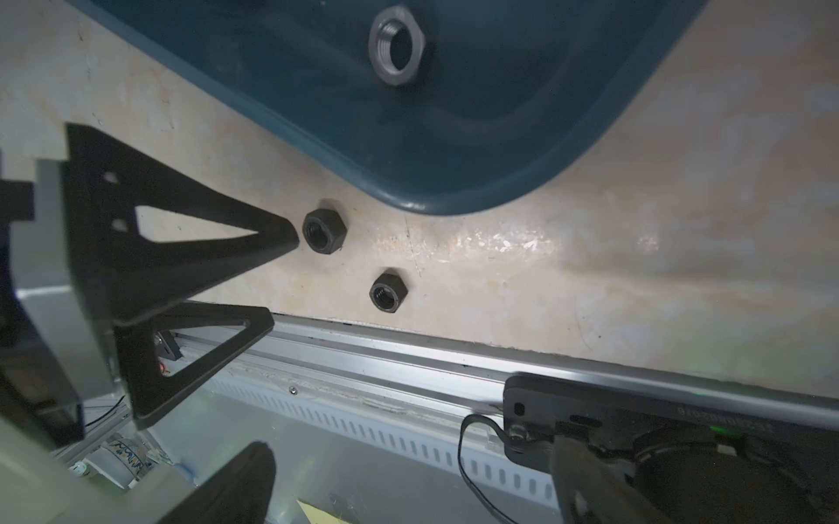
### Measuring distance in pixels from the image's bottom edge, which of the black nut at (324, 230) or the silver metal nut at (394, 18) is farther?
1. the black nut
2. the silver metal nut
2.

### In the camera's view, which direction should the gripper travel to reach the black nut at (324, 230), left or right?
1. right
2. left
2.

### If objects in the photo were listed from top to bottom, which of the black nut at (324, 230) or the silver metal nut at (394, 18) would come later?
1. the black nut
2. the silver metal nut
1.

